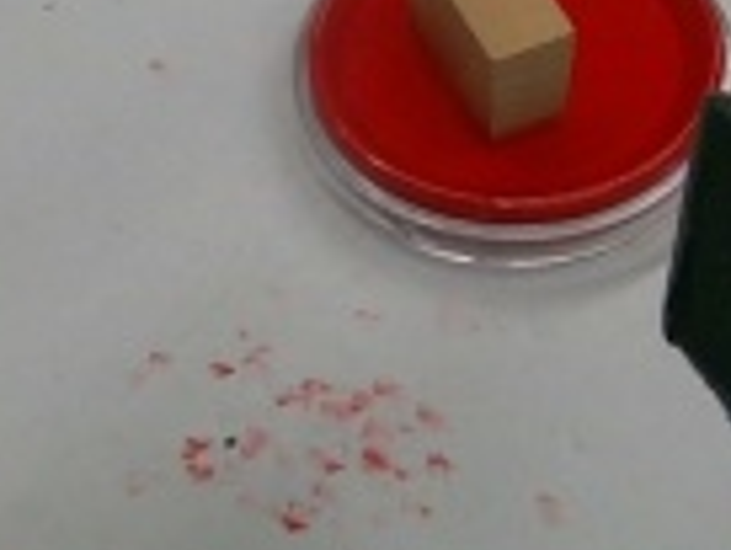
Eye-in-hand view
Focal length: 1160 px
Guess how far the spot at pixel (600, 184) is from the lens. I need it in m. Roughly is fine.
0.20 meters
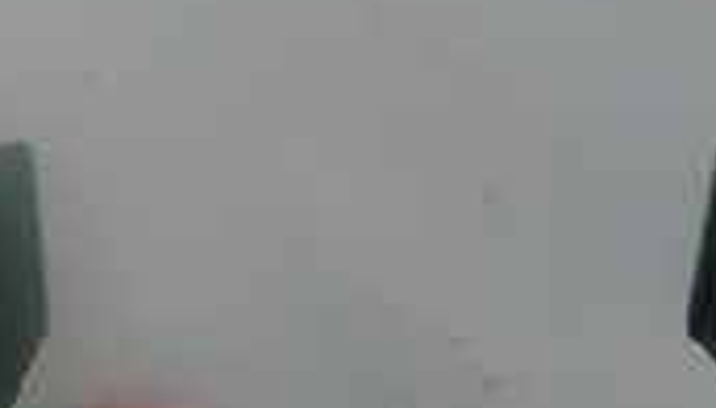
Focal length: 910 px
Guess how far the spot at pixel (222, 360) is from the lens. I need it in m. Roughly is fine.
0.17 meters
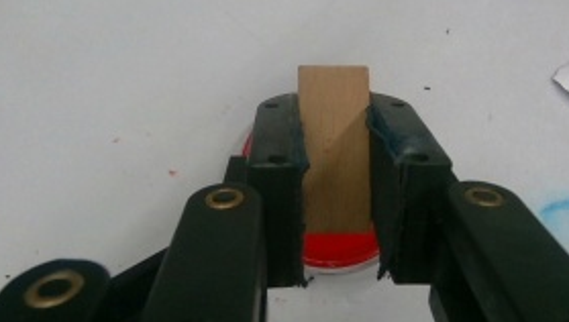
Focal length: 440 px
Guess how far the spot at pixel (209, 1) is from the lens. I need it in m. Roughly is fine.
0.23 meters
